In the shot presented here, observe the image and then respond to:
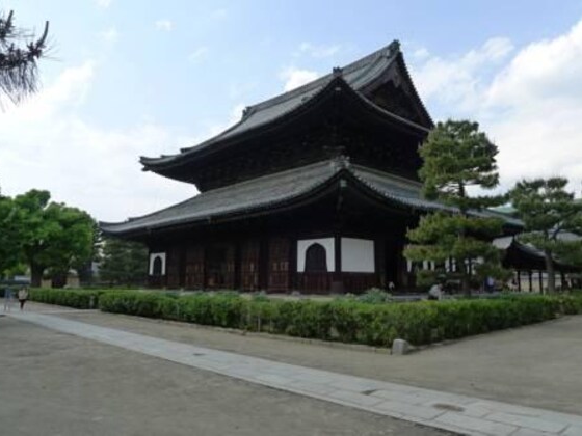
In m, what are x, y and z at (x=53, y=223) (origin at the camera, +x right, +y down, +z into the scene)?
(-21.72, 0.52, 47.57)

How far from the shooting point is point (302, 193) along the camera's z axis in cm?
1726

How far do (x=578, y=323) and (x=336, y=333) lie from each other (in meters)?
12.1

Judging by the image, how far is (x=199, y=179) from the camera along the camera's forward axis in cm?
3059

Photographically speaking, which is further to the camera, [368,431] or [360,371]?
[360,371]

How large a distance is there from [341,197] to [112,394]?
34.0 feet

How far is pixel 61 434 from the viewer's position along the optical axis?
6.39 m

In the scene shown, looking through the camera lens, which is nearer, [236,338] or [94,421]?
[94,421]

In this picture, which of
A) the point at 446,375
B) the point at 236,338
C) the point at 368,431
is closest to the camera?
the point at 368,431

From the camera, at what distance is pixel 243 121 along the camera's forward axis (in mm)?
33275

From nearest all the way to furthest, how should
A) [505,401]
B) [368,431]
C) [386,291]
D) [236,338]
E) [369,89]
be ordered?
[368,431] < [505,401] < [236,338] < [386,291] < [369,89]

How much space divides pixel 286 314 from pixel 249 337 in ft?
5.16

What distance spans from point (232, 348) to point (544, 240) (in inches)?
739

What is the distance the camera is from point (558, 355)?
12701 mm

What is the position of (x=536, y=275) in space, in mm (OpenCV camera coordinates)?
(29194, 6846, 60278)

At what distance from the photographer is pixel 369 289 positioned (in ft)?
62.4

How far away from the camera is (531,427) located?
6.68 meters

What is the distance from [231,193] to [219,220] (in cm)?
433

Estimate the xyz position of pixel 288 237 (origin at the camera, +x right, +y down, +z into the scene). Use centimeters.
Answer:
(-10, 77, 2068)

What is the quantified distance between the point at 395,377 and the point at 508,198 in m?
11.5

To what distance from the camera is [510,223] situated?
2494 cm

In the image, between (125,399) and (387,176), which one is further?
(387,176)

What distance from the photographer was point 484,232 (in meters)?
18.0
